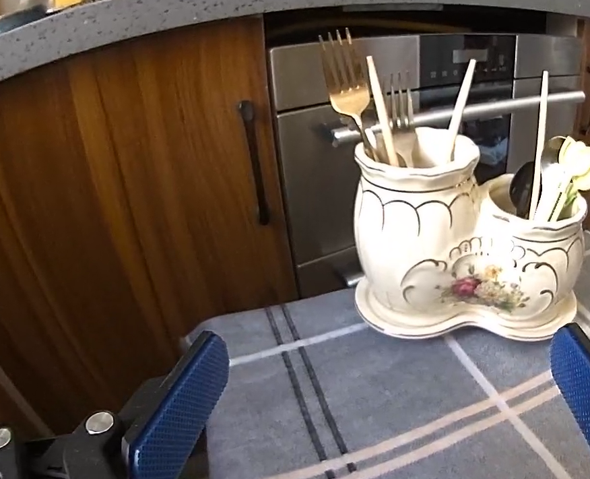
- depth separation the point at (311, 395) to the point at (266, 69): 13.9 centimetres
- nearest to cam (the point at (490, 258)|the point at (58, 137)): the point at (490, 258)
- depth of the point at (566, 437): 21.2 centimetres
